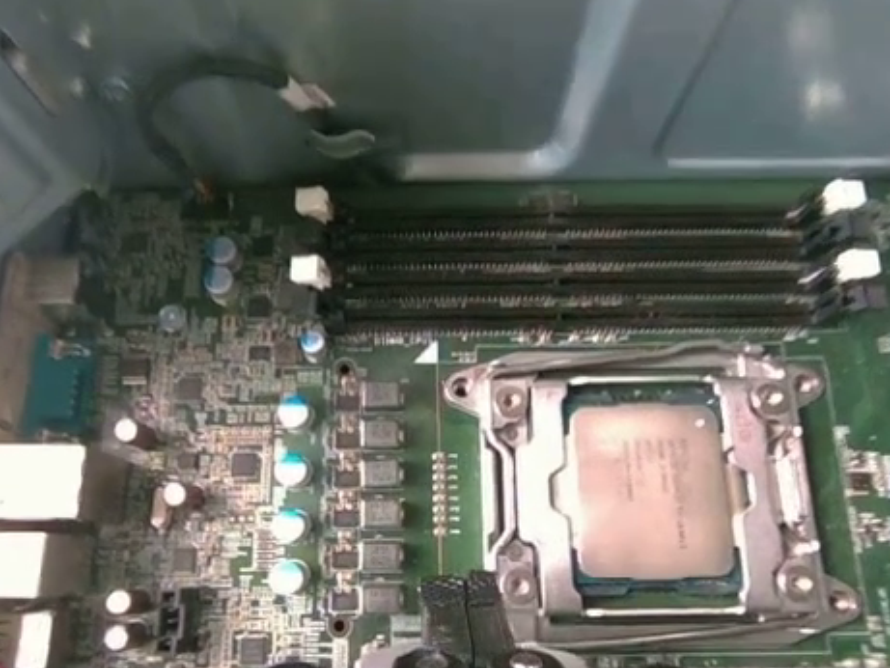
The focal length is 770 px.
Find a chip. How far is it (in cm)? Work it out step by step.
Position in the image: (649, 520)
Opposite edges: (652, 404), (652, 580)
Apparent size = 580 - 404 = 176 px
Physical size ~ 4.3 cm
Depth = focal length * physical size / apparent size = 770 * 4.3 / 176 = 18.8 cm
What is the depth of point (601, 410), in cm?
20.0
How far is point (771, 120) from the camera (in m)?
0.20
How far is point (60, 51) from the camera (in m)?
0.16
